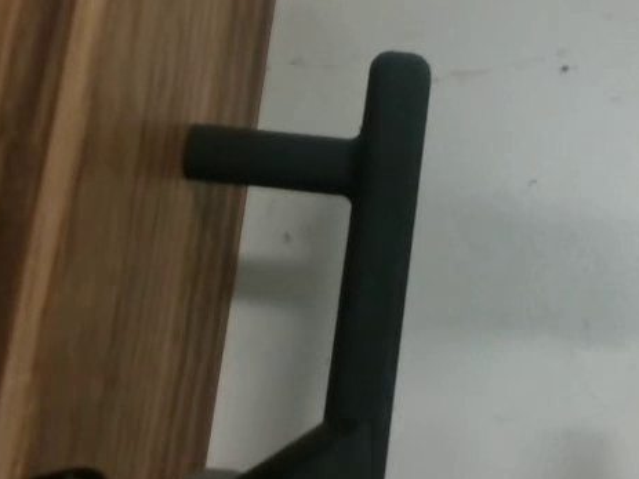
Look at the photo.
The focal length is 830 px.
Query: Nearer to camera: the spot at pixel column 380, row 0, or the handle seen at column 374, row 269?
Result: The handle seen at column 374, row 269.
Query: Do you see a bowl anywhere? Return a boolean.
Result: False
